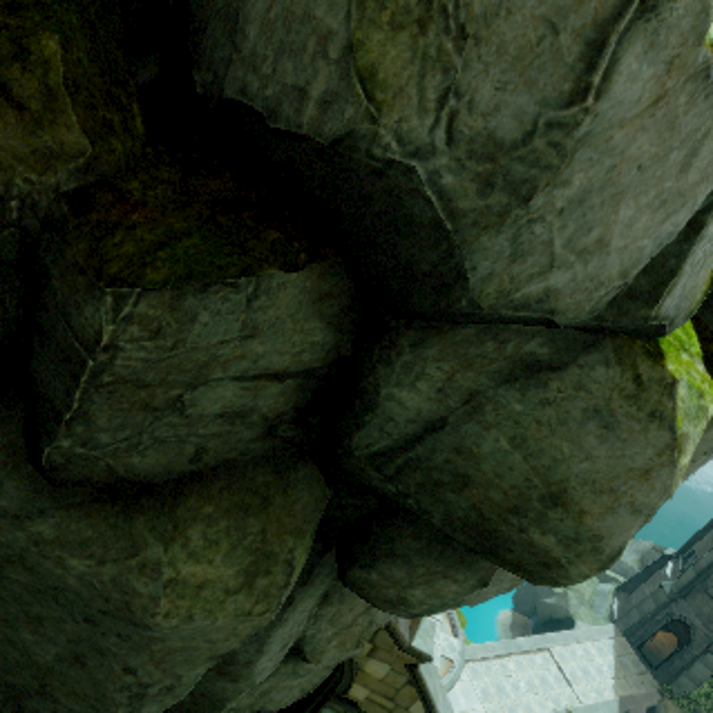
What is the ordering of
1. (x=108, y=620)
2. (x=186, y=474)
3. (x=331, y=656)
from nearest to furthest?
(x=186, y=474), (x=108, y=620), (x=331, y=656)

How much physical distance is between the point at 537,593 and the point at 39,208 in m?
50.2

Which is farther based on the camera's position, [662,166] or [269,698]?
[269,698]

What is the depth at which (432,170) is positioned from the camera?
115 inches

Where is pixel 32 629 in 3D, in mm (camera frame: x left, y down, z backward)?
(2737, 2262, -5935)

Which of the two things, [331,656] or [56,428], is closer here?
[56,428]

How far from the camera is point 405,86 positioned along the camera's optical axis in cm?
278

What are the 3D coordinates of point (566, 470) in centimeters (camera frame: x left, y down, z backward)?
(-118, 63, -463)

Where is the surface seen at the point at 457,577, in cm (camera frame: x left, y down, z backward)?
(-71, 167, -607)

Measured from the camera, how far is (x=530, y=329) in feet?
13.7

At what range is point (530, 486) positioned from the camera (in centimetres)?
471

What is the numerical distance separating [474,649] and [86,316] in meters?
40.0

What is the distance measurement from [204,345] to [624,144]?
6.86ft

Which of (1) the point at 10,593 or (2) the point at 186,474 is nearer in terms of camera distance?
(2) the point at 186,474

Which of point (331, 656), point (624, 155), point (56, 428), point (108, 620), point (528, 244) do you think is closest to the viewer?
point (624, 155)

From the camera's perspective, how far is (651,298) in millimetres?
3792

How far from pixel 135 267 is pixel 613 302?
7.80 ft

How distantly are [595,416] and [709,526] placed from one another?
45.1 metres

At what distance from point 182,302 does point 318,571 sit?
4808 mm

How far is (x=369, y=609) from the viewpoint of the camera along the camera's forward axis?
30.1ft

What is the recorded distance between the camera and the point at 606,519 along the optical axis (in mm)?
4741

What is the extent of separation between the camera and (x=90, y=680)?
6.15m

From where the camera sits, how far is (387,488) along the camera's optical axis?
506cm
